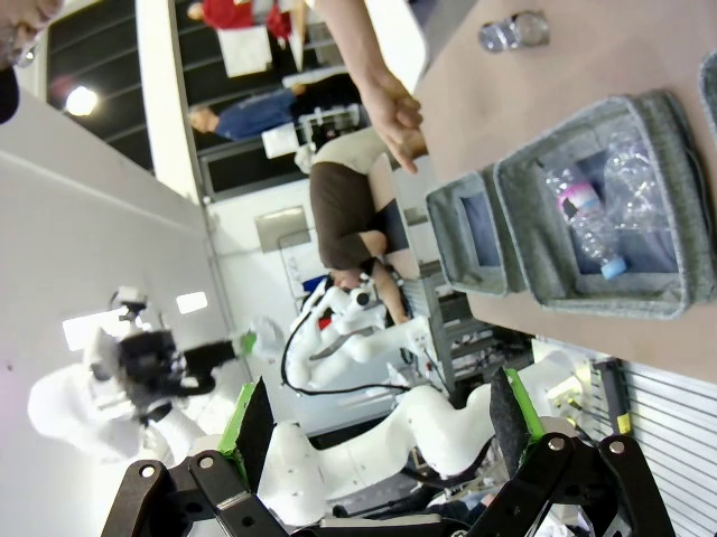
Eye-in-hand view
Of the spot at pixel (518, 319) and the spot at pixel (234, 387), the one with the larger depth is the spot at pixel (234, 387).
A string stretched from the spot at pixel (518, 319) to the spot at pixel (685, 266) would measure 514 mm.
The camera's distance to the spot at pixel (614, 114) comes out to 335 mm.
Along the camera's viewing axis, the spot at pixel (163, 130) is 5329 mm out.
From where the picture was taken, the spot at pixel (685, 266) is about 285 mm away.
